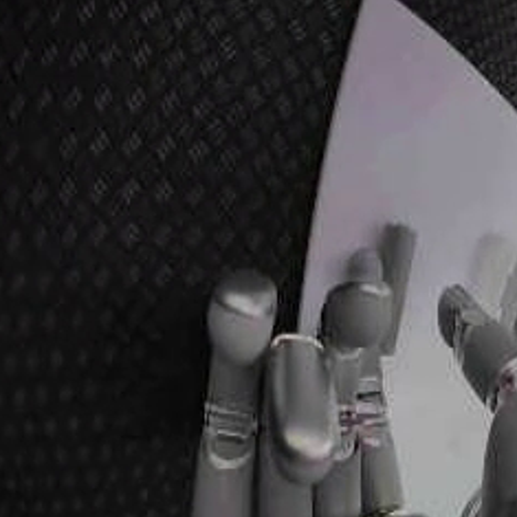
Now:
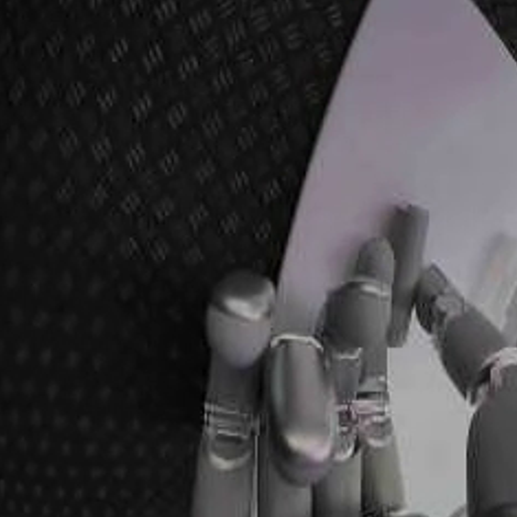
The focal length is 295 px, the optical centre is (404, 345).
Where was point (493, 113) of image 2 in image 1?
[469, 127]
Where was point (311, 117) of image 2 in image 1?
[310, 171]
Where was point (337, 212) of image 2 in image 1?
[343, 249]
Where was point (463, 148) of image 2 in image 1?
[445, 167]
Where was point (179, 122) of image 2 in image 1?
[196, 198]
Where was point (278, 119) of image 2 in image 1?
[282, 180]
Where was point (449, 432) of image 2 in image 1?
[462, 419]
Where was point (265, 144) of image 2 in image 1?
[274, 203]
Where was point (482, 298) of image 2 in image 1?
[479, 294]
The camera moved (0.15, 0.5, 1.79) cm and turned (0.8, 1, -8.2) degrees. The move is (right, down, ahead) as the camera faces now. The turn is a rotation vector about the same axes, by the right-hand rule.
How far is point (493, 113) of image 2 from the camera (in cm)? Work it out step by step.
Match in image 1: (469, 127)
Lens distortion: too large to triangulate
Depth by eye ≈ 12.2 cm
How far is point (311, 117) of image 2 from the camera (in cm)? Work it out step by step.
Match in image 1: (310, 171)
Lens distortion: too large to triangulate
Depth by eye ≈ 8.8 cm
